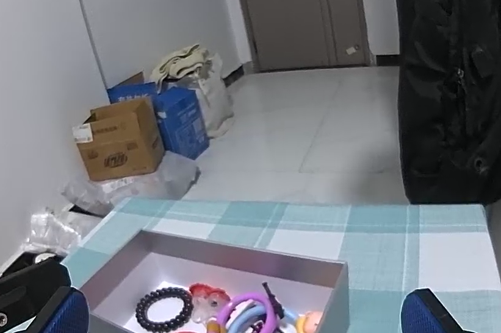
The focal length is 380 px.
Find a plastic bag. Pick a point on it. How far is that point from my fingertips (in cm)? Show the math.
Where the fingertips would meet: pixel (249, 284), depth ≈ 12.9 cm
Plastic bag: pixel (177, 172), depth ≈ 130.9 cm
Ahead = object depth − fingertip depth = 130.9 − 12.9 = 118.0 cm
Right of the fingertips ≈ -24.5 cm
Down from the fingertips ≈ -6.7 cm
Total distance = √(ahead² + right² + down²) = √(118.0² + (-24.5)² + (-6.7)²) = 120.7 cm
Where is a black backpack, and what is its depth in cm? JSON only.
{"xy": [455, 38], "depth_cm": 36.6}
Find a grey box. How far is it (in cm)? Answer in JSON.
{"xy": [153, 260], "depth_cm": 32.9}
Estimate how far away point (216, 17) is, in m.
2.301
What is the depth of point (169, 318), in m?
0.299
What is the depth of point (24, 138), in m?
1.082
